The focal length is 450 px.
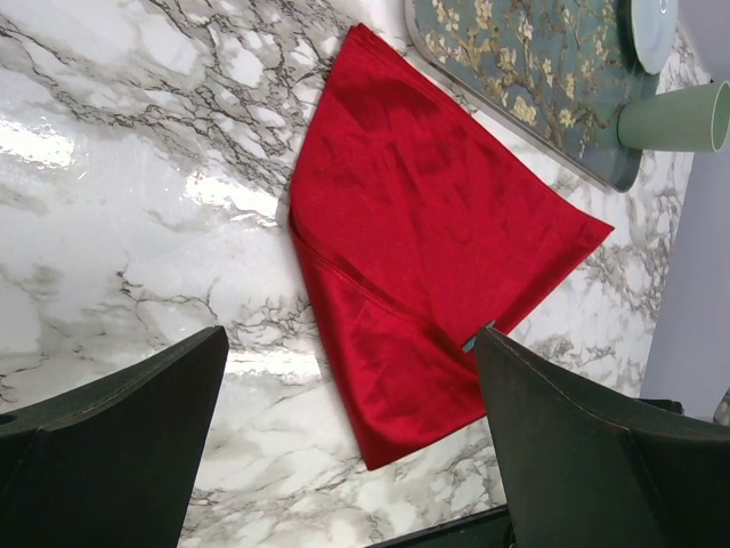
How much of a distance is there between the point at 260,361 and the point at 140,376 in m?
0.22

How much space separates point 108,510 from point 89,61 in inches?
9.11

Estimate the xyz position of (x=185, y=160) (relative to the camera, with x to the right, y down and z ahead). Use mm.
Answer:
(-108, -70, 262)

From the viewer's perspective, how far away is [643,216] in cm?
68.8

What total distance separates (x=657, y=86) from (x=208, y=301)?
26.89 inches

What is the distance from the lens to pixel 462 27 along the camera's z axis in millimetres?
378

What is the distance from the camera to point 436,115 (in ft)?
1.24

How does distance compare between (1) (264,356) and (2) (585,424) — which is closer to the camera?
(2) (585,424)

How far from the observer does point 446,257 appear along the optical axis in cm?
41.5

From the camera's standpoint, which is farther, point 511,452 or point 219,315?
point 219,315

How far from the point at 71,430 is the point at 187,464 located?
5.2 centimetres

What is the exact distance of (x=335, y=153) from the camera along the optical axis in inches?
12.72

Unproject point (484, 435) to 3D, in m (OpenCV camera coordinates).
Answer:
(0.131, 0.176, 0.503)

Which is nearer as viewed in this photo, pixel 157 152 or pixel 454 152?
pixel 157 152

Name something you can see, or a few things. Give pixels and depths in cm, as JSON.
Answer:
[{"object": "napkin", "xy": [432, 250], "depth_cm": 40.2}, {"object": "tray", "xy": [513, 69], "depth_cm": 42.7}]

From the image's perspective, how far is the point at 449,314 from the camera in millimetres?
427

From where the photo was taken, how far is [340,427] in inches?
14.55

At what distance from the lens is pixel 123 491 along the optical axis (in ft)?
0.29
